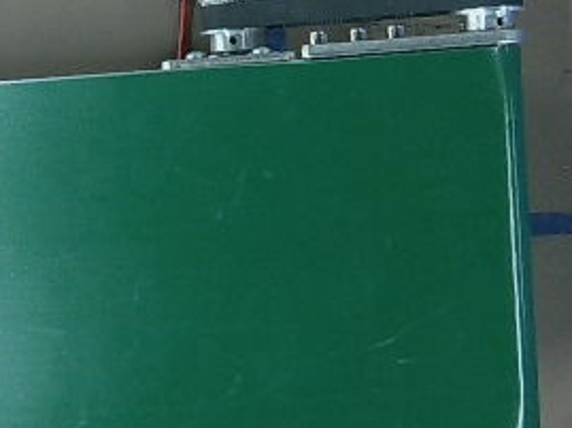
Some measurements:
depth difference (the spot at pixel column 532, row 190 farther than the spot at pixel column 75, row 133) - 6.5 centimeters.
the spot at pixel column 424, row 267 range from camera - 36.7 centimeters.
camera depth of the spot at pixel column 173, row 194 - 36.5 centimeters.
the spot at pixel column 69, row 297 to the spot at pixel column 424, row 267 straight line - 13.3 centimeters.
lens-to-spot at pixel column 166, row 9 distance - 42.1 centimeters.
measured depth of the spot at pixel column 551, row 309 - 43.4 centimeters.
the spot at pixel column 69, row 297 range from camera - 37.0 centimeters.
